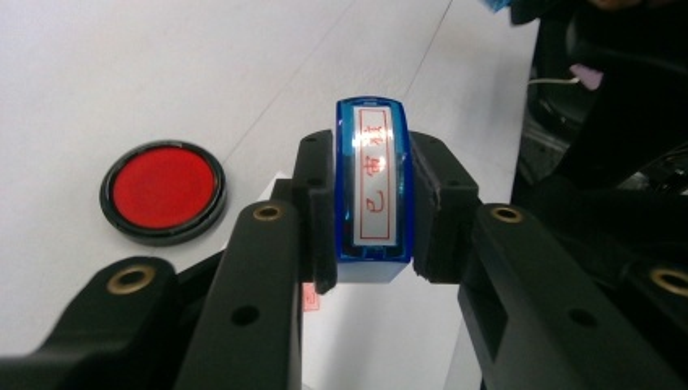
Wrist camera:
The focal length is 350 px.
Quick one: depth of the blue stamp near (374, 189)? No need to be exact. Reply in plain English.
In this image, the depth of the blue stamp near (374, 189) is roughly 10 cm.
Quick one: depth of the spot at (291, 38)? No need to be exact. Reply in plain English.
In this image, the depth of the spot at (291, 38) is roughly 32 cm.
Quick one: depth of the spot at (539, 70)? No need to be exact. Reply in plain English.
In this image, the depth of the spot at (539, 70) is roughly 74 cm.
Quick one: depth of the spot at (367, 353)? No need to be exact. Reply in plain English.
In this image, the depth of the spot at (367, 353) is roughly 19 cm.
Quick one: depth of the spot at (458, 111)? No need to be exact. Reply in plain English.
In this image, the depth of the spot at (458, 111) is roughly 31 cm.
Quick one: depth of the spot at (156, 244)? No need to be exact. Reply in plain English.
In this image, the depth of the spot at (156, 244) is roughly 20 cm.
